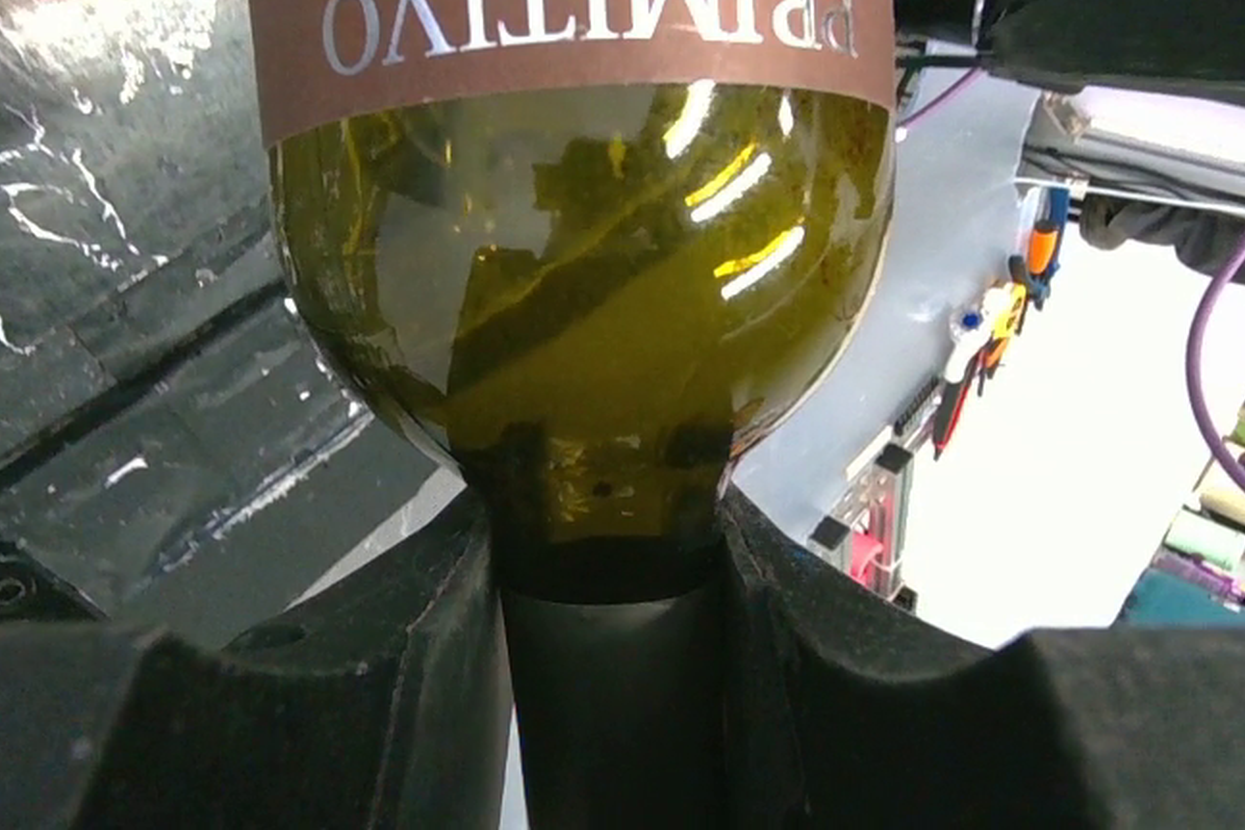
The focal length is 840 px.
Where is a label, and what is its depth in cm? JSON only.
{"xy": [424, 2], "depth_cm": 6.8}
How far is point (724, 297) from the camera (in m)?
0.077
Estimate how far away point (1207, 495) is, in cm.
257.9
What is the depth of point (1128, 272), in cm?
139.6
